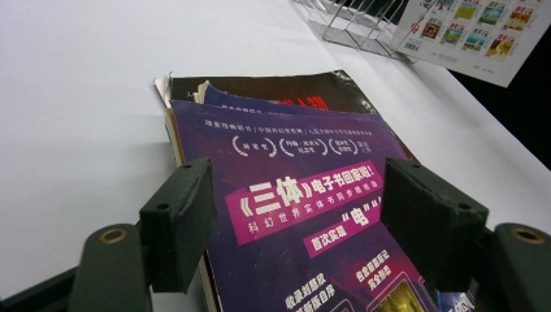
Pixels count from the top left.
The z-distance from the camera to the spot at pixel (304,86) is 27 centimeters.
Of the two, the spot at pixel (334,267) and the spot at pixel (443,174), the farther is the spot at pixel (443,174).
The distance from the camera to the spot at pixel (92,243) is 6 centimeters.
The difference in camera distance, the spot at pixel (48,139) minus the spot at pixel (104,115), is -2 centimeters.
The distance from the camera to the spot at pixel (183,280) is 7 centimeters.
